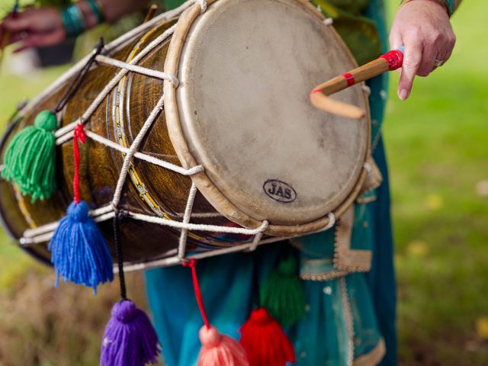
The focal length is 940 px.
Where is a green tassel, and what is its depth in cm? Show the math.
Position in the image: (284, 293)
Endpoints: (284, 259), (285, 326)
Size in the image = √((285 − 284)² + (326 − 259)²) = 67 px
Actual size ≈ 10.5 cm
Distance = focal length × actual size / size in the image = 940 × 10.5 / 67 = 147.3 cm
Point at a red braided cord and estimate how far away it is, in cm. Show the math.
Position in the image: (76, 158)
Endpoints: (75, 202), (78, 123)
Size in the image = √((78 − 75)² + (202 − 123)²) = 79 px
Actual size ≈ 11.1 cm
Distance = focal length × actual size / size in the image = 940 × 11.1 / 79 = 132.1 cm
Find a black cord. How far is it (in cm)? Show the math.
Position in the image: (120, 252)
Endpoints: (117, 210), (123, 299)
Size in the image = √((123 − 117)² + (299 − 210)²) = 89 px
Actual size ≈ 12.6 cm
Distance = focal length × actual size / size in the image = 940 × 12.6 / 89 = 133.1 cm
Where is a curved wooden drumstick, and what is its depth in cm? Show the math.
Position in the image: (351, 80)
Endpoints: (317, 107), (402, 51)
Size in the image = √((402 − 317)² + (107 − 51)²) = 102 px
Actual size ≈ 12.5 cm
Distance = focal length × actual size / size in the image = 940 × 12.5 / 102 = 115.2 cm
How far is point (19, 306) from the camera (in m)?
2.096
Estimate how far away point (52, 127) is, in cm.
138.6
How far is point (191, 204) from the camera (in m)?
1.243
